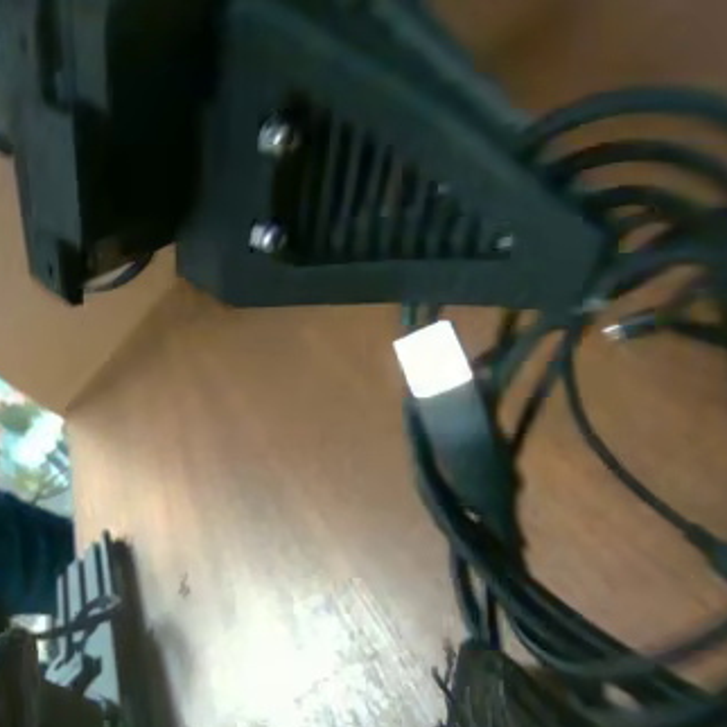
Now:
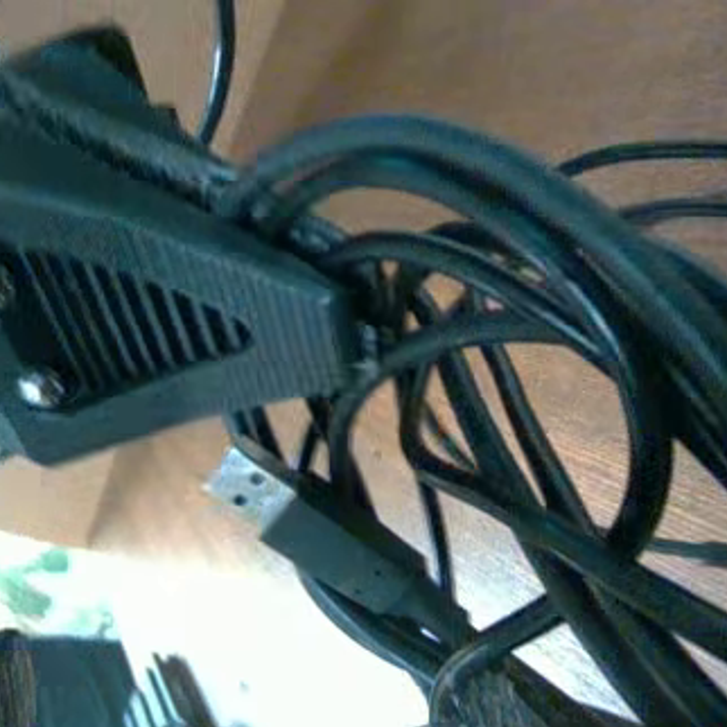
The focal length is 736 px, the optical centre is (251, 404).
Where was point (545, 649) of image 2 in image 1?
hidden
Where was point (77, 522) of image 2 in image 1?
[64, 388]
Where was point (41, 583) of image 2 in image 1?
out of view
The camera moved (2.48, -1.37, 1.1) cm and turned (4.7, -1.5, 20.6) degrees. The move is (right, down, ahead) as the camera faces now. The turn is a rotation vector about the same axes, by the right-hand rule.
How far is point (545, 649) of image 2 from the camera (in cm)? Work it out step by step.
Same point in image 1: hidden, so can't triangulate
Depth ≈ 27.8 cm
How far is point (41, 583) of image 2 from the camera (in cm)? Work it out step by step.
Same point in image 1: out of view, so can't triangulate
Depth ≈ 260.3 cm
